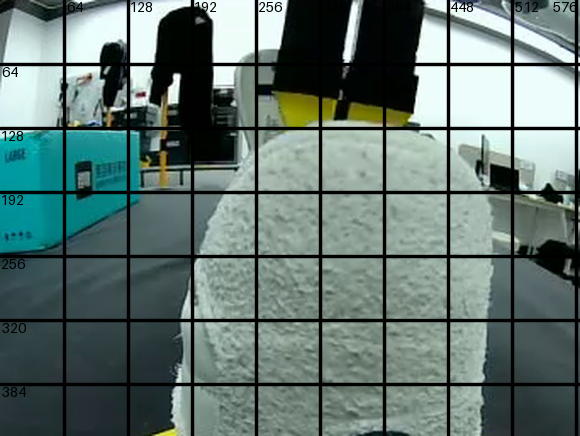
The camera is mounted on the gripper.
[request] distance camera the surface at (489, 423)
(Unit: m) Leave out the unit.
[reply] 0.13
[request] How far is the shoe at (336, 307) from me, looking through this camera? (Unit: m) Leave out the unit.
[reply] 0.05
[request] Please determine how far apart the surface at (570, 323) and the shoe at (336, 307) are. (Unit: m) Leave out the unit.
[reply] 0.32
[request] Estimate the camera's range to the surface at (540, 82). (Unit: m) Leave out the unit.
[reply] 3.15
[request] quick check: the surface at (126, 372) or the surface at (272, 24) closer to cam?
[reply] surface at (126, 372)
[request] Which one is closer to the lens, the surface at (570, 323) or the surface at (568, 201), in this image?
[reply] surface at (570, 323)
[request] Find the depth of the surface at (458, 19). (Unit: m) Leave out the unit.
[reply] 2.91
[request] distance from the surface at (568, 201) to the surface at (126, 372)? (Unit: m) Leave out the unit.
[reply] 4.32
